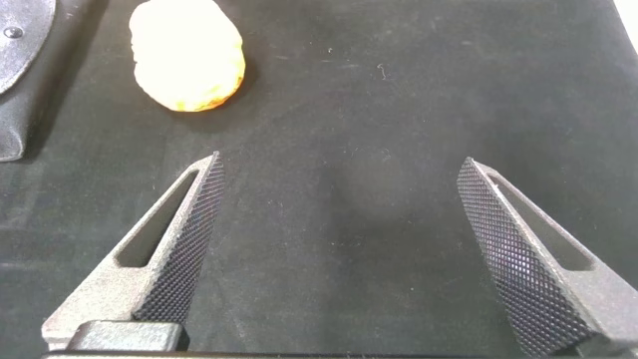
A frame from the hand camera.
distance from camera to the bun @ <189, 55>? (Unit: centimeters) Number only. 20.0
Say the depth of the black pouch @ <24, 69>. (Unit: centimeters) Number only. 22.2
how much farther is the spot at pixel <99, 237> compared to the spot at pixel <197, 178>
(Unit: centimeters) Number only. 8.5
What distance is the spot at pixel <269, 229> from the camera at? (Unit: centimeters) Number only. 19.7
